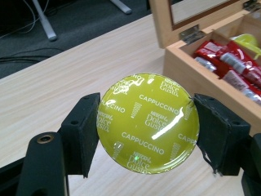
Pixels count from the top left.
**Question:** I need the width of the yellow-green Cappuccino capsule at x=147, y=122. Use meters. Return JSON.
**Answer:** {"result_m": 0.047}

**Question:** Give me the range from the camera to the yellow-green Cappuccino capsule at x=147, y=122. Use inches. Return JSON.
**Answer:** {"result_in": 3.0}

